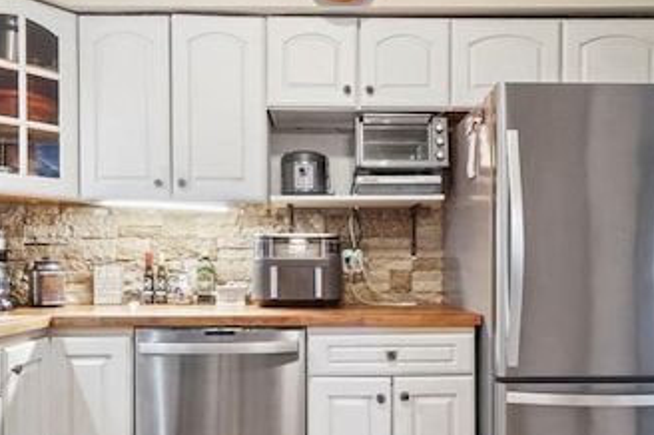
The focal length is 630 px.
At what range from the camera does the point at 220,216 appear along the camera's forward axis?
301 cm

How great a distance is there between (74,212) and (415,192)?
5.21ft

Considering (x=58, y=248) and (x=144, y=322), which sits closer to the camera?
(x=144, y=322)

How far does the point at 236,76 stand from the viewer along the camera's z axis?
2.70 m

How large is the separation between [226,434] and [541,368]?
3.75 ft

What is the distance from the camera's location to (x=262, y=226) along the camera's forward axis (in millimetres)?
3004

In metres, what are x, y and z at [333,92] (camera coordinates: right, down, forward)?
(0.03, -0.52, 2.68)

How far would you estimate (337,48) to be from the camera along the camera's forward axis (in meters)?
2.69

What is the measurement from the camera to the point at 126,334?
2320 millimetres

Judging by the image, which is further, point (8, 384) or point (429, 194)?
point (429, 194)

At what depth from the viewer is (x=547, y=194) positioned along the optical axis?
2098 millimetres

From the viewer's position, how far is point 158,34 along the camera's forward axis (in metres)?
2.71

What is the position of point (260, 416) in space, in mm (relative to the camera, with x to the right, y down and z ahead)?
(-244, 730, 2286)

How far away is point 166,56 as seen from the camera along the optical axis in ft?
8.86

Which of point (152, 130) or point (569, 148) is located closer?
point (569, 148)

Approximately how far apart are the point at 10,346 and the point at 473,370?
1.59 meters

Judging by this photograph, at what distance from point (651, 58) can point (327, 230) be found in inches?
62.1

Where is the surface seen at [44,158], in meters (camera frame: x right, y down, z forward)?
(-1.14, -0.23, 2.61)

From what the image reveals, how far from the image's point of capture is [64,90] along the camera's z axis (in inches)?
105

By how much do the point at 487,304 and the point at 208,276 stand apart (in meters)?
1.34

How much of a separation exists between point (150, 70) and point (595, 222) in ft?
6.09
